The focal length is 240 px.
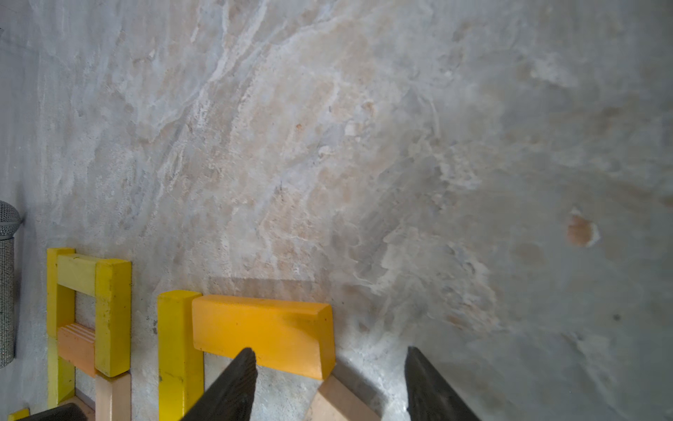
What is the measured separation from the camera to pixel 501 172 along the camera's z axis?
9.2 centimetres

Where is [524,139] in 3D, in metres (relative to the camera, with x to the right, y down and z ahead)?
(0.075, -0.029, 0.089)

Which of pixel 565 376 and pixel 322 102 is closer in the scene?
pixel 565 376

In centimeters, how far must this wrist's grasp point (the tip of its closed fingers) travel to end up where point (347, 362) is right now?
3.1

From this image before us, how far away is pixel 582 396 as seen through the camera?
8.1cm

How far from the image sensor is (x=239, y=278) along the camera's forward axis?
0.154 meters

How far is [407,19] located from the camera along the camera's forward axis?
10.9cm

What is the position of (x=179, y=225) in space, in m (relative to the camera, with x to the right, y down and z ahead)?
(-0.114, 0.002, 0.184)

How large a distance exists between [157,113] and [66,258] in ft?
0.593

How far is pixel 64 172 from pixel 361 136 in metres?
0.374

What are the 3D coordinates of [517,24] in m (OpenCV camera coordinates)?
(0.073, -0.071, 0.091)

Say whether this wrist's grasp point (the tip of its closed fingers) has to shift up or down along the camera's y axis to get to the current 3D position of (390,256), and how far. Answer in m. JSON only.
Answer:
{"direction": "up", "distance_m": 0.036}

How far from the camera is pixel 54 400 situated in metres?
0.260

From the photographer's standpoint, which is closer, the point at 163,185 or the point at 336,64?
the point at 336,64

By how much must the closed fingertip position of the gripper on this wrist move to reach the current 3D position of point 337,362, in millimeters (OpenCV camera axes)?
(5, 16, 26)

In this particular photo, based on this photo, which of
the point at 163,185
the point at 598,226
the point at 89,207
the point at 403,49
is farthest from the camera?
the point at 89,207

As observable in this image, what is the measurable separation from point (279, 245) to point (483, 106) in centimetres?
11.7

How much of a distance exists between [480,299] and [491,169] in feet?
0.160

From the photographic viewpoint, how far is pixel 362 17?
118 mm

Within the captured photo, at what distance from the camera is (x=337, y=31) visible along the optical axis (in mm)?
124

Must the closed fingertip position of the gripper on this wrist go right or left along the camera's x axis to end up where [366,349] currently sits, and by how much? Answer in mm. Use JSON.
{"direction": "right", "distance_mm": 19}

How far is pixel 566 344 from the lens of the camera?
0.083 metres

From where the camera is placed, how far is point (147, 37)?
207mm

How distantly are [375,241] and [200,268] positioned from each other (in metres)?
0.132

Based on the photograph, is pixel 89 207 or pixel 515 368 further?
pixel 89 207

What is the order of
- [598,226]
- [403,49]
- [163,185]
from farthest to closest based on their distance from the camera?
[163,185] → [403,49] → [598,226]

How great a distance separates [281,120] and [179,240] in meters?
0.120
